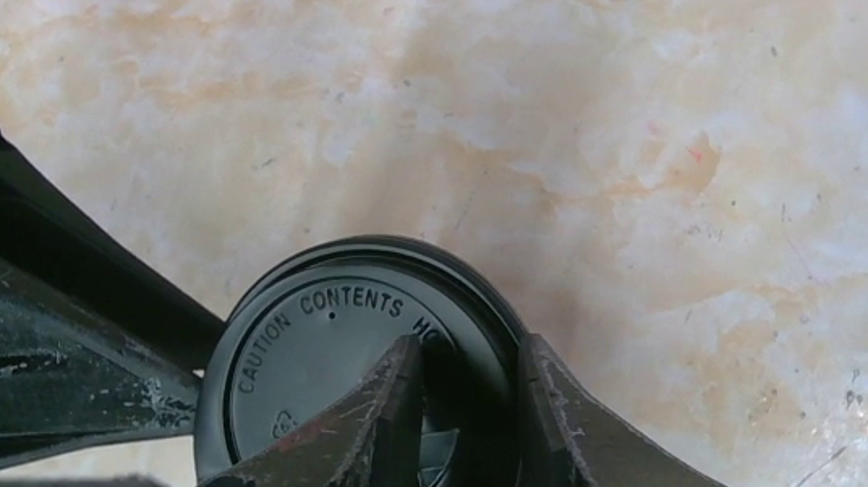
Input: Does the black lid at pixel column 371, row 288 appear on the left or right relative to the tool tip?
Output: left
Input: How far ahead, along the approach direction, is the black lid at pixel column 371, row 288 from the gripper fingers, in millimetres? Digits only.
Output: 12
